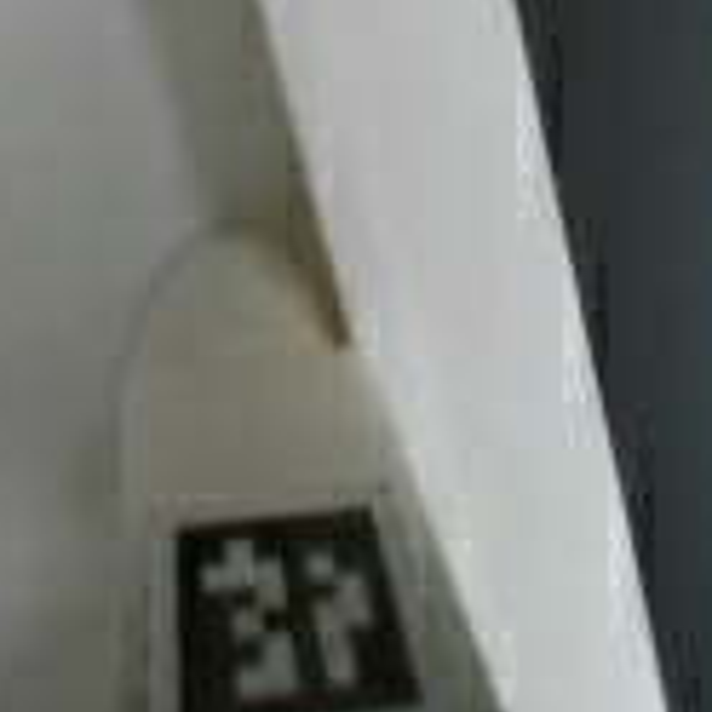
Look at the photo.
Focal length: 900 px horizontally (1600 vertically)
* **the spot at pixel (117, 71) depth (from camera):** 12.9cm
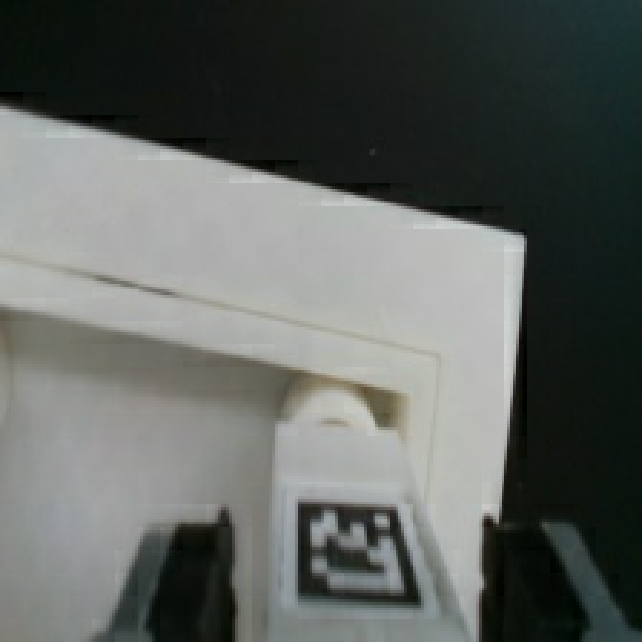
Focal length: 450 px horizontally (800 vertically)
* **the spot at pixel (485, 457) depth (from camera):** 12.5cm
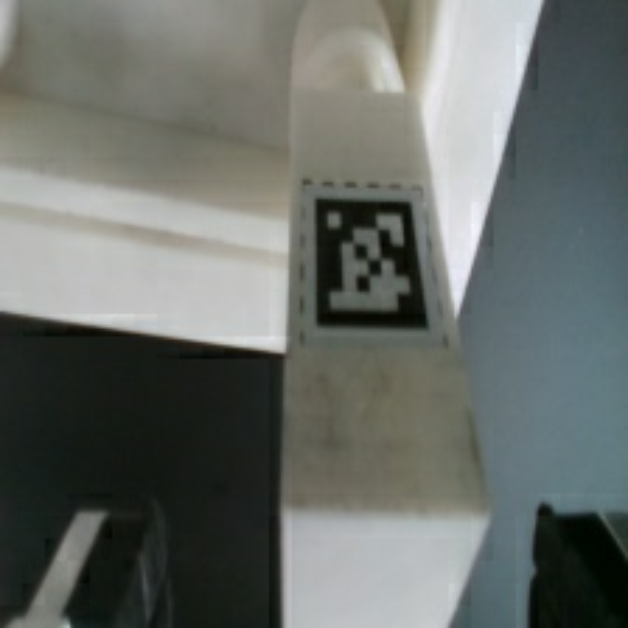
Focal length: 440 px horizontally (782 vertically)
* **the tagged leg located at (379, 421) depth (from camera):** 7.1cm
